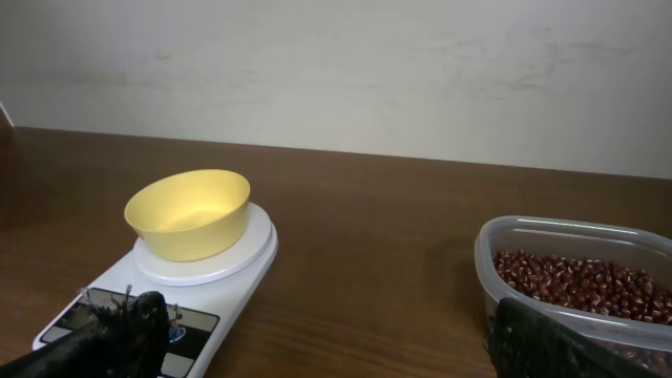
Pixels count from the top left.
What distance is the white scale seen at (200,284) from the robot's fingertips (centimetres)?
About 25.7 cm
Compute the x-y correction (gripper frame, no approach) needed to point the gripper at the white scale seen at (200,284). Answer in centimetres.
12.4 cm left, then 14.0 cm down
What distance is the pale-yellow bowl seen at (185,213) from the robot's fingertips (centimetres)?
About 33.9 cm
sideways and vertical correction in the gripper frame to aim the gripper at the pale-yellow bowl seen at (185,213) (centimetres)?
17.1 cm left, then 11.6 cm down
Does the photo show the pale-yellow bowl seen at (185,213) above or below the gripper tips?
Above
